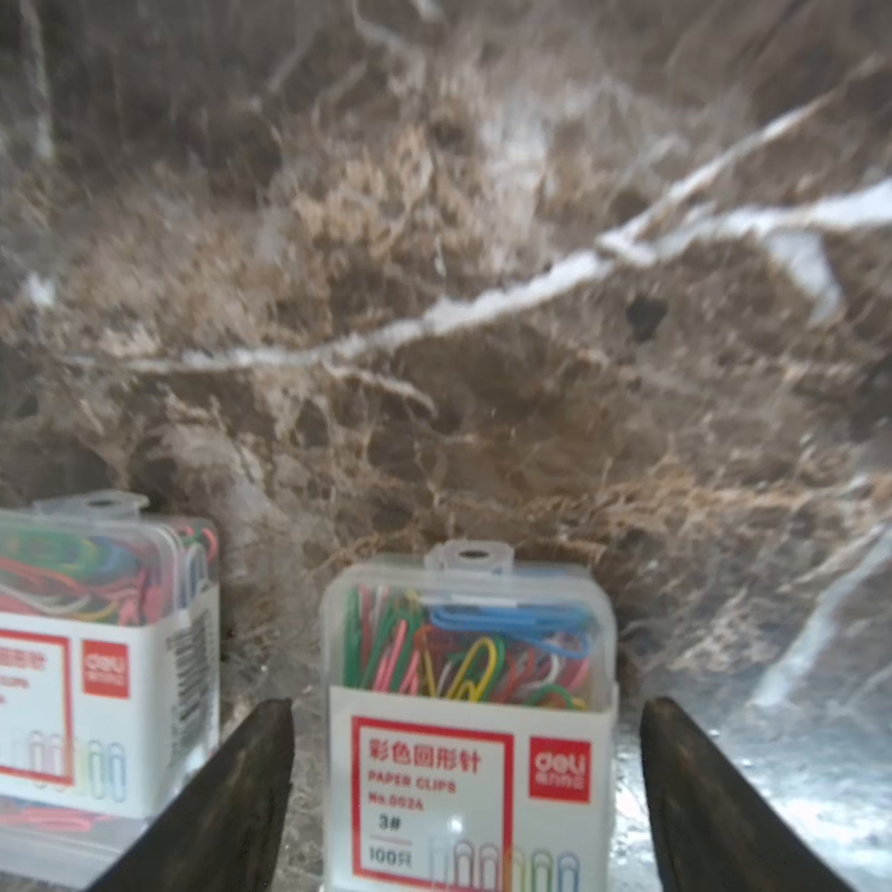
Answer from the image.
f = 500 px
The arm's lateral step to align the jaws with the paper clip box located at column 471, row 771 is 1 millimeter right.
